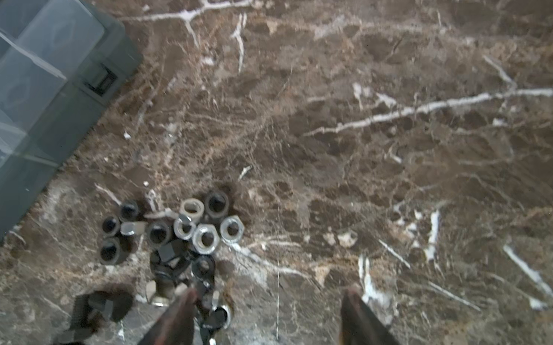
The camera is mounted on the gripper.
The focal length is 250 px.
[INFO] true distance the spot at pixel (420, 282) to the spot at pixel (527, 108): 18cm
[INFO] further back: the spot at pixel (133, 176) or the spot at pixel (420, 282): The spot at pixel (133, 176)
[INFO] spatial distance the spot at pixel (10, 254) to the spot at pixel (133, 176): 15cm
